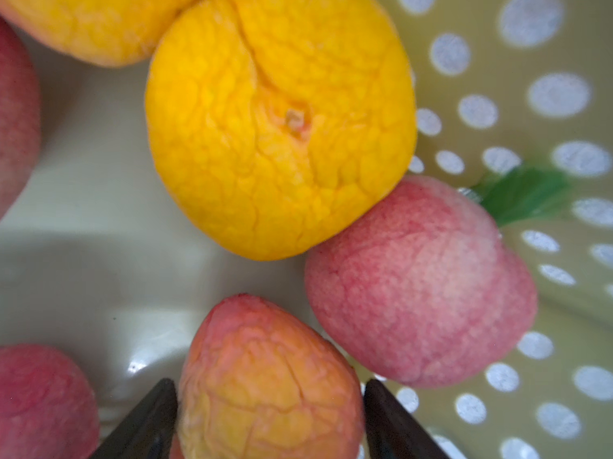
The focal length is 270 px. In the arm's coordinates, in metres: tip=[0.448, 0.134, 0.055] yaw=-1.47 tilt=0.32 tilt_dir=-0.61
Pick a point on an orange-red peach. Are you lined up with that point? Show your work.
Orange-red peach: at (270, 357)
Where the gripper would land: (273, 394)
Gap right in the image ≈ -0.003 m
Gap up in the image ≈ 0.020 m
Image right, in the arm's axes = (cos(yaw), sin(yaw)) = (cos(-1.47), sin(-1.47)) = (0.101, -0.995)
Image up, in the arm's axes = (-sin(yaw), cos(yaw)) = (0.995, 0.101)
Move = gap right × image right + gap up × image up = -0.003 × (0.101, -0.995) + 0.020 × (0.995, 0.101) = (0.020, 0.005) m
Target = tip + move = (0.448, 0.134) + (0.020, 0.005) = (0.468, 0.139) m
Distance to move = √(0.020² + 0.005²) = 0.021 m
Lined up (within 0.02 m)? 0.021 ≥ 0.02, so no
